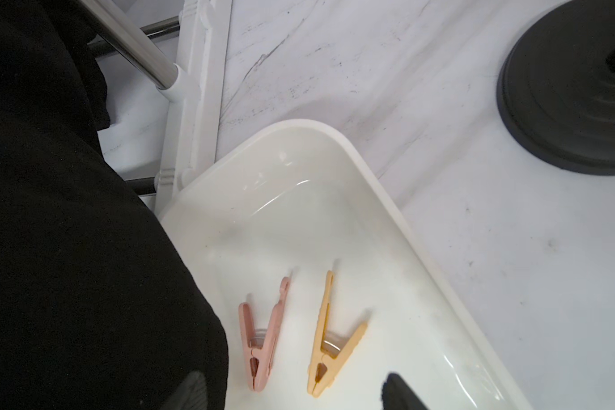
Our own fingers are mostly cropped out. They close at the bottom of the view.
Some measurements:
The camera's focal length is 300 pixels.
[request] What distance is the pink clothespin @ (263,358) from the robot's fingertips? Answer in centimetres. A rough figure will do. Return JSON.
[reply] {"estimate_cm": 13}
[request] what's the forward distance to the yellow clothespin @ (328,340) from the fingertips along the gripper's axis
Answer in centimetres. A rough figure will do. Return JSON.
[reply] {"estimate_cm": 9}
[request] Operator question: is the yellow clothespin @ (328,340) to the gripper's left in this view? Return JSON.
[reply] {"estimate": false}
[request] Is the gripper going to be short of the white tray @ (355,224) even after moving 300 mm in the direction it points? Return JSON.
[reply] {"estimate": false}
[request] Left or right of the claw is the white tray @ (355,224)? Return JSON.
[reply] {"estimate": "right"}
